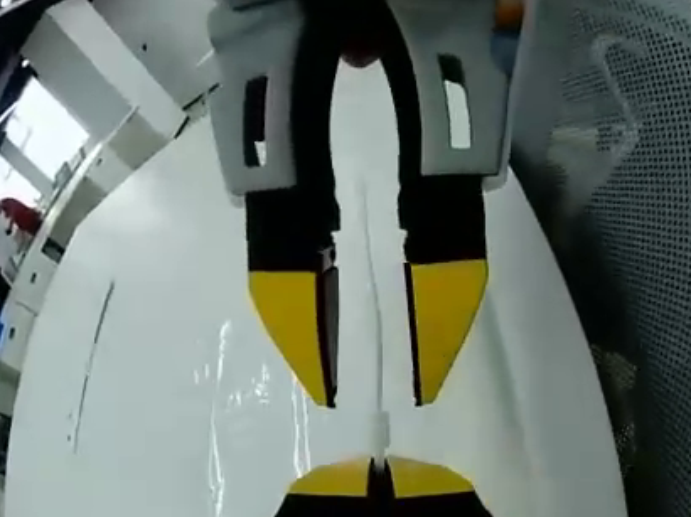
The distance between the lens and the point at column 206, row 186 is 0.513 m.
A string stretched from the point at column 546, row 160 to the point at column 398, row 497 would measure 0.244 m.
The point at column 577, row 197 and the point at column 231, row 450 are 0.305 m apart.
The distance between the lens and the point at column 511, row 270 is 0.209 m.
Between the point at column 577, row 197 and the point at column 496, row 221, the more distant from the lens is the point at column 496, row 221.
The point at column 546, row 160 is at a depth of 0.228 m.
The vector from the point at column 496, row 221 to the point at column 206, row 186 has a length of 0.432 m.
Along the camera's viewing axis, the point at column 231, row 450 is 0.229 m out.
